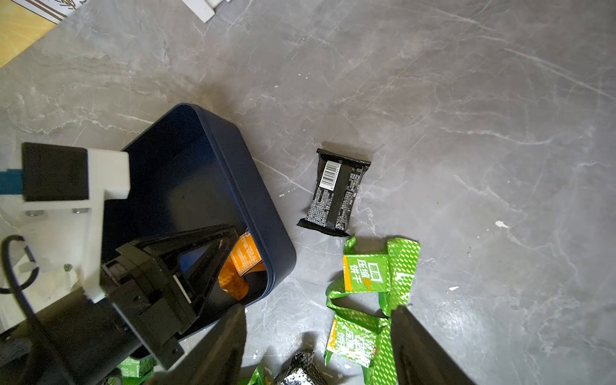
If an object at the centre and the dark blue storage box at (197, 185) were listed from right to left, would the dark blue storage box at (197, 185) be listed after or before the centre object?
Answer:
After
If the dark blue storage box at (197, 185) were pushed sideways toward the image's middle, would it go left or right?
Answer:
Right
